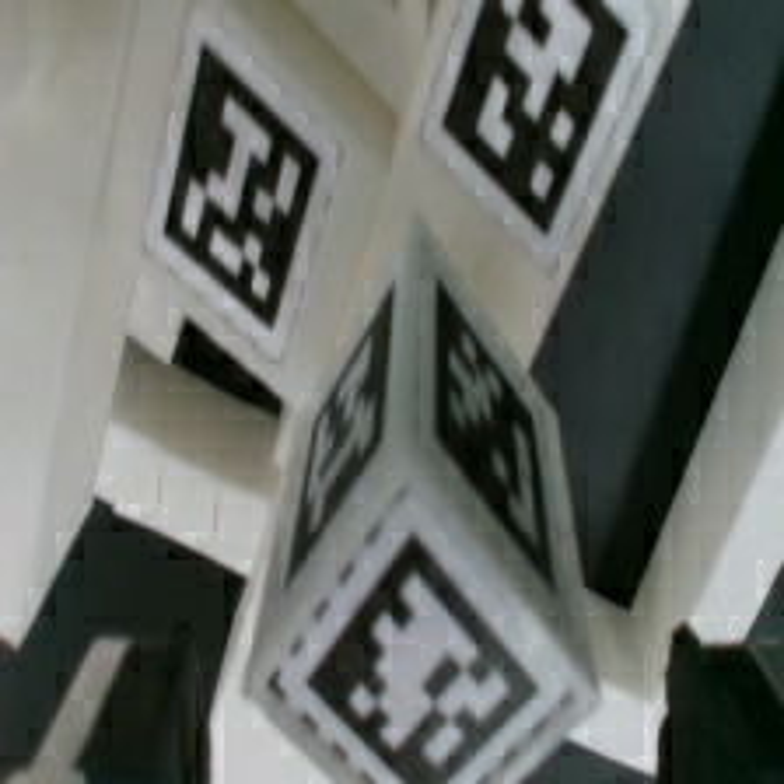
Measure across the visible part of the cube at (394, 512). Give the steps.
Actual size ≈ 4.0 cm
Edges: (284, 490), (572, 550)
Apparent size = √((572 - 284)² + (550 - 490)²) = 294 px
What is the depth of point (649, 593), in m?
0.223
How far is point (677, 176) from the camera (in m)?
0.184
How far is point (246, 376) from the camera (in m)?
0.214
